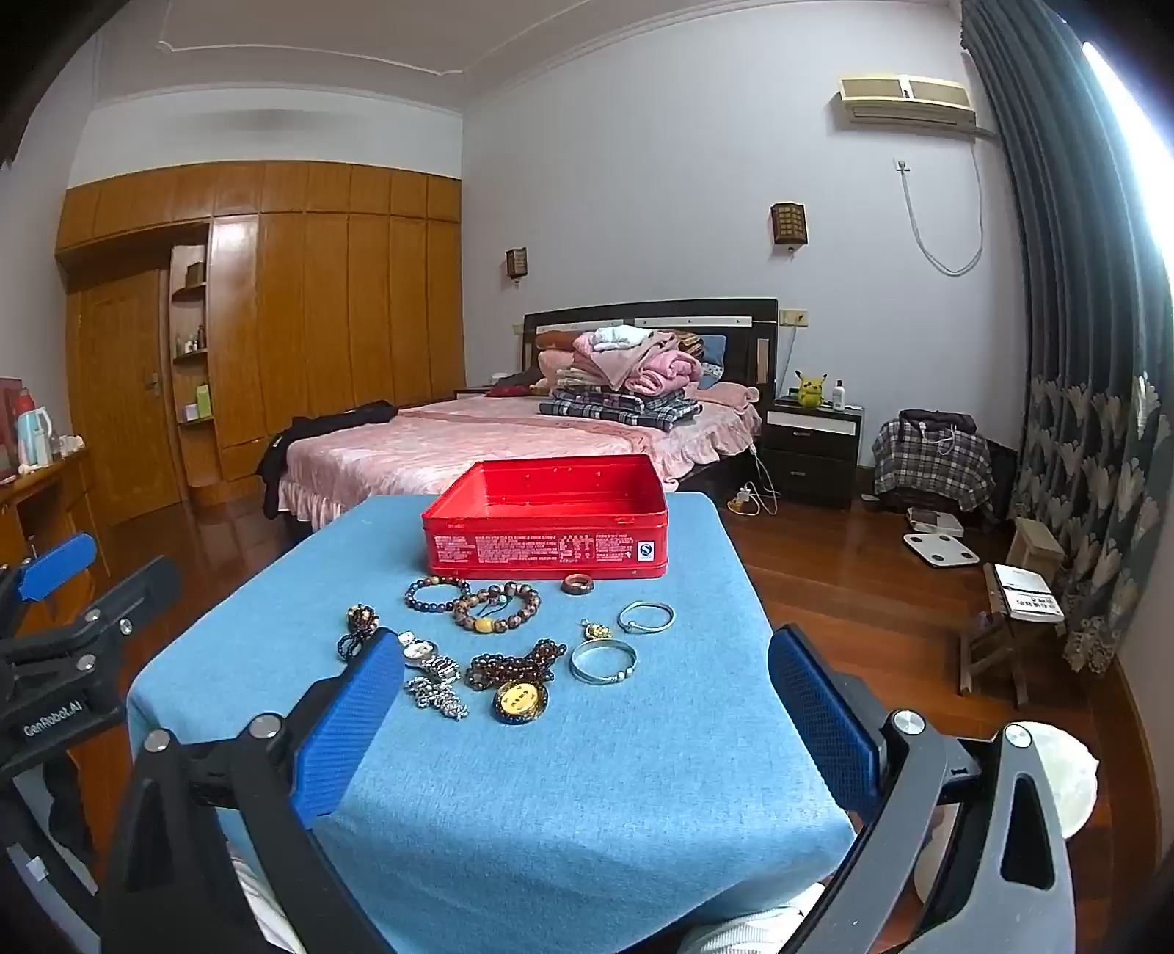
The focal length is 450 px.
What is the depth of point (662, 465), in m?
1.549
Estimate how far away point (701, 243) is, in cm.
235.9
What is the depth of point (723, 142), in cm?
201.8
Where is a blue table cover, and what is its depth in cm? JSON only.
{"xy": [658, 796], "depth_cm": 20.1}
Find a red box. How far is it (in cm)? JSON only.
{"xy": [548, 498], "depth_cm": 64.7}
